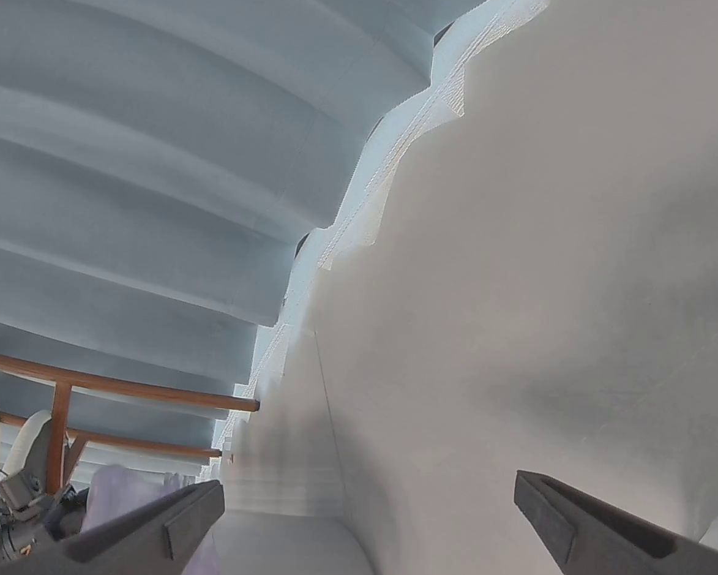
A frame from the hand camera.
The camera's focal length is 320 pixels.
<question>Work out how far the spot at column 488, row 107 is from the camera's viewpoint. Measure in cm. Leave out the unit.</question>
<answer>32.7</answer>
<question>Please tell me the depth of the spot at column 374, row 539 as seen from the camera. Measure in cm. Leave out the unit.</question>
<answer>24.4</answer>
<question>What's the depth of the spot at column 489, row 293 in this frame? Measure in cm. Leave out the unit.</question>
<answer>24.5</answer>
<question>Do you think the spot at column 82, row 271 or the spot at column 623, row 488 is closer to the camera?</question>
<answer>spot at column 623, row 488</answer>
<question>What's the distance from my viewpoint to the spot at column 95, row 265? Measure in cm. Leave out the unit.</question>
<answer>42.0</answer>
